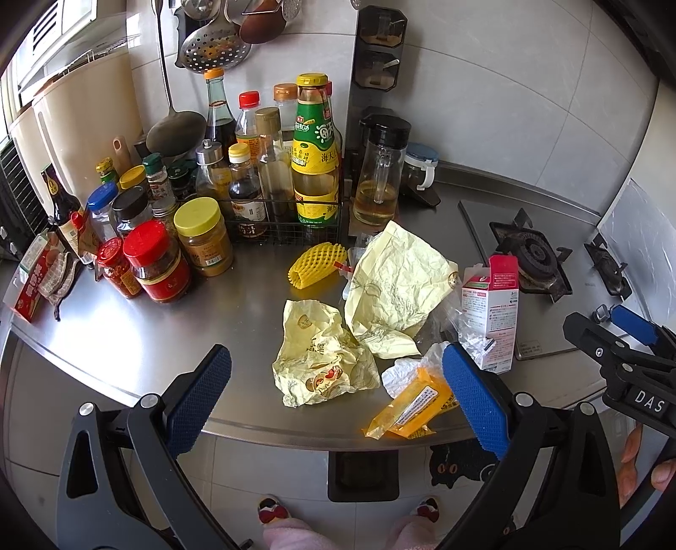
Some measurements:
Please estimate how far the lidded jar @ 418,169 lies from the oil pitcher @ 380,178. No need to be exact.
16 cm

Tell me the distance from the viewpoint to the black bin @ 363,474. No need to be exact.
60 cm

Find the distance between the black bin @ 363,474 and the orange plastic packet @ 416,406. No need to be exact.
59 cm

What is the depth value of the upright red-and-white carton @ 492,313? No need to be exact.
26 cm

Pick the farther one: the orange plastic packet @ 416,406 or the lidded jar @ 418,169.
the lidded jar

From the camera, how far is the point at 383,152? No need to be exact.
36 cm

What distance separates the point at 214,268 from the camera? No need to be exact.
37 cm

